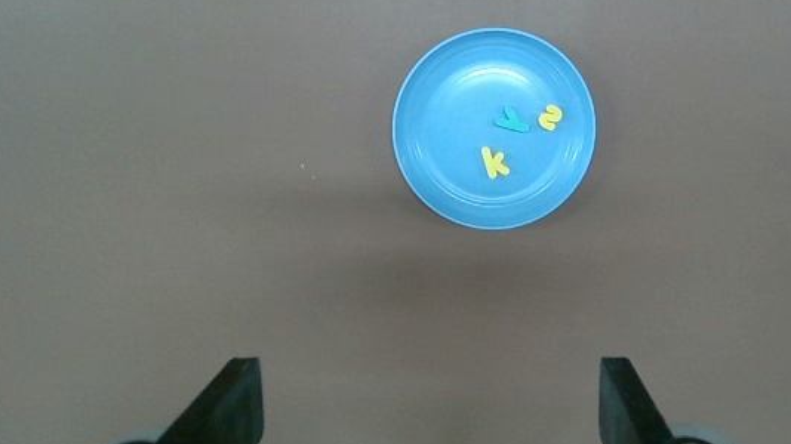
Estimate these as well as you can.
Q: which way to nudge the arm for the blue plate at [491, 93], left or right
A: right
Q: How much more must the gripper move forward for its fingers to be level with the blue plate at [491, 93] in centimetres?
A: 41.7
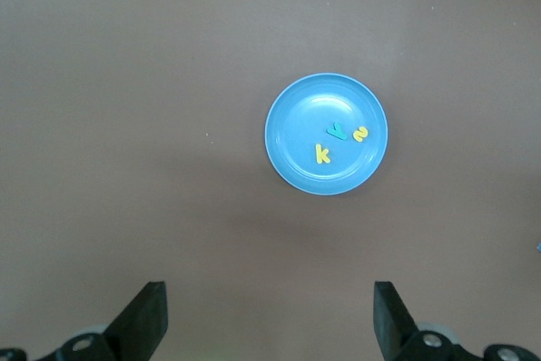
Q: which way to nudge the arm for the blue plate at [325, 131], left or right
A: right
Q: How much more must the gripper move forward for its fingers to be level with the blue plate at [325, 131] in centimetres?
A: 42.7
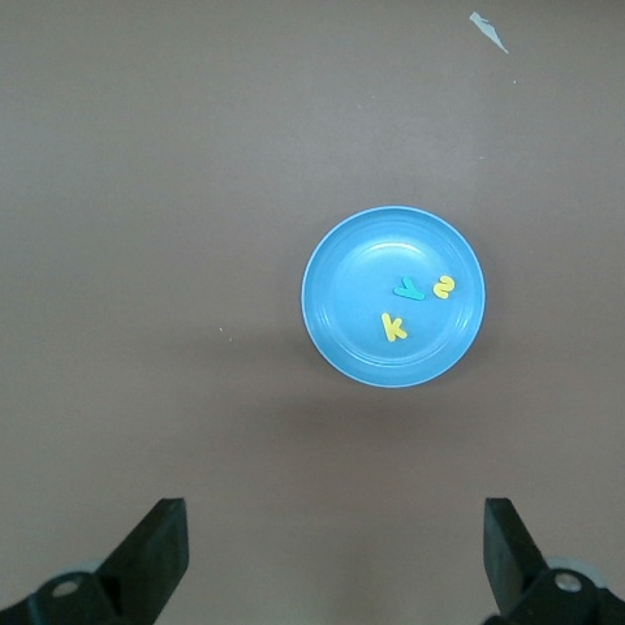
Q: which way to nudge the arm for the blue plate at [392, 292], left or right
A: right
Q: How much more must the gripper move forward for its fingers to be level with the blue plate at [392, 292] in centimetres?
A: 40.4
